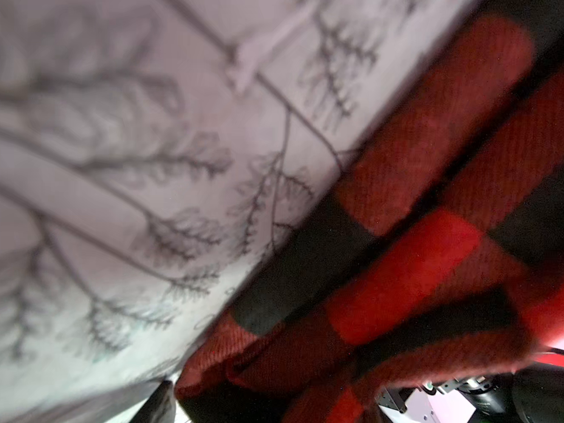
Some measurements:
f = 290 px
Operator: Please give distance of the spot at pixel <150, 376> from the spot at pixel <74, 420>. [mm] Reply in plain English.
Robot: roughly 19 millimetres
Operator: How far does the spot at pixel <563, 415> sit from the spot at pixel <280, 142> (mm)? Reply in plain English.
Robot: About 343 millimetres apart.
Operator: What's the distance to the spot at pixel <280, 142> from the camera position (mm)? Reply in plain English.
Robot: Depth: 44 millimetres.
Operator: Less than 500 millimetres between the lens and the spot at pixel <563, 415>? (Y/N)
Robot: Y
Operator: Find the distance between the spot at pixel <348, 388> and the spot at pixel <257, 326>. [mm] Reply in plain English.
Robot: approx 27 millimetres
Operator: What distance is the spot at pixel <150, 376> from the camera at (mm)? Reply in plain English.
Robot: 76 millimetres from the camera.
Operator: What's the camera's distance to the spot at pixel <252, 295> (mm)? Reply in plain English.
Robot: 74 millimetres, roughly.
